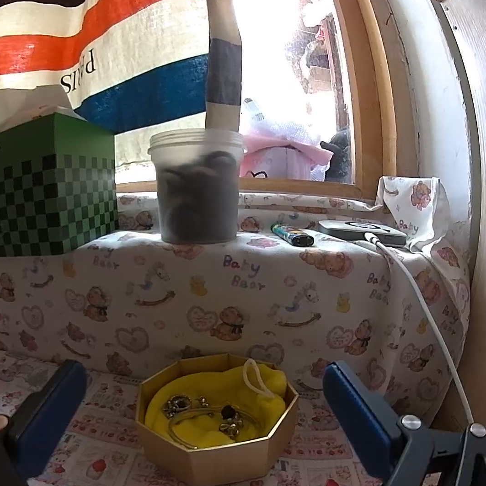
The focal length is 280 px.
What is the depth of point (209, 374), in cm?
24.7
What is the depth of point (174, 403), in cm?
22.1
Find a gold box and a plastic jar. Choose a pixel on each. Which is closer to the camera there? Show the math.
Gold box: pixel (247, 460), depth ≈ 15.1 cm
Plastic jar: pixel (196, 163), depth ≈ 23.0 cm
Depths: 15.1 < 23.0
Answer: gold box
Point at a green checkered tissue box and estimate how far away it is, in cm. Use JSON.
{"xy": [36, 188], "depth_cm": 21.1}
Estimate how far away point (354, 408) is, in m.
0.076
